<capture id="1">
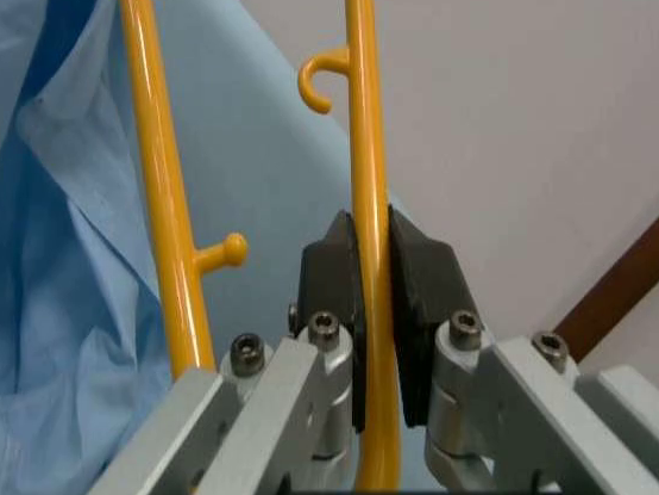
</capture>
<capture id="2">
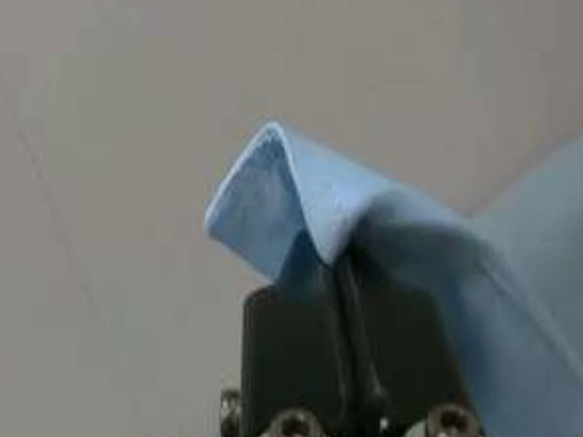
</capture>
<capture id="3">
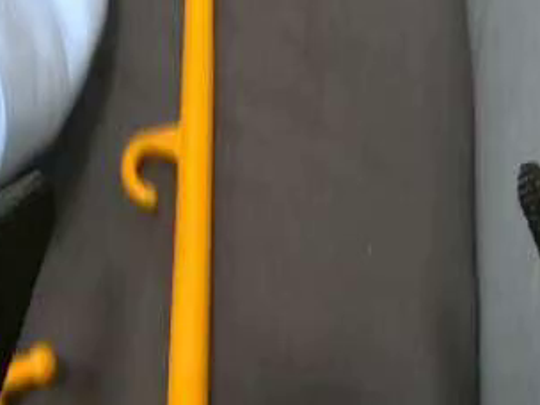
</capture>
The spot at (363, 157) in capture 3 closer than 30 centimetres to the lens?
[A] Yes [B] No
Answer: A
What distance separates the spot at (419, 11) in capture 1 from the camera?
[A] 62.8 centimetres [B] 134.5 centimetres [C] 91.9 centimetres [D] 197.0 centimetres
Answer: A
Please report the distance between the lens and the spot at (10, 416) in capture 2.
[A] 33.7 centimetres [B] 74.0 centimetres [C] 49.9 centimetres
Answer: C
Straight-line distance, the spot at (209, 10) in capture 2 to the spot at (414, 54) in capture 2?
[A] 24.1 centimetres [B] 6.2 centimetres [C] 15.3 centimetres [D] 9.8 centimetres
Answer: A
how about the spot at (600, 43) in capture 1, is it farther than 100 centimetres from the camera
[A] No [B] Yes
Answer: A
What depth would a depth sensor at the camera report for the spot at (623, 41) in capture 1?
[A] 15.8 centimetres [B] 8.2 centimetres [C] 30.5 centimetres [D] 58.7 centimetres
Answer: D
